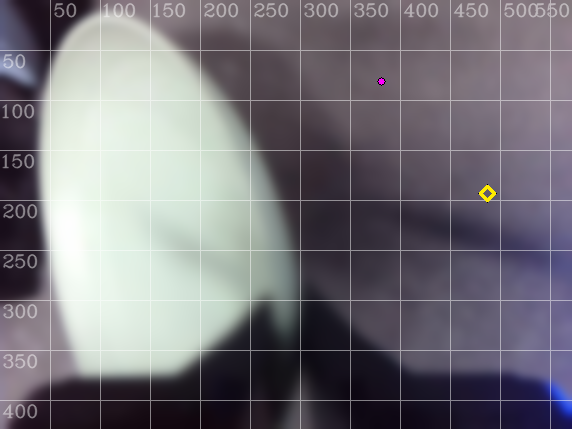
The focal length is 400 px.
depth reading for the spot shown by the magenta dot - 19 centimetres
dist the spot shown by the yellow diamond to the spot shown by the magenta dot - 7 centimetres
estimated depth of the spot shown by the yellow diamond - 17 centimetres
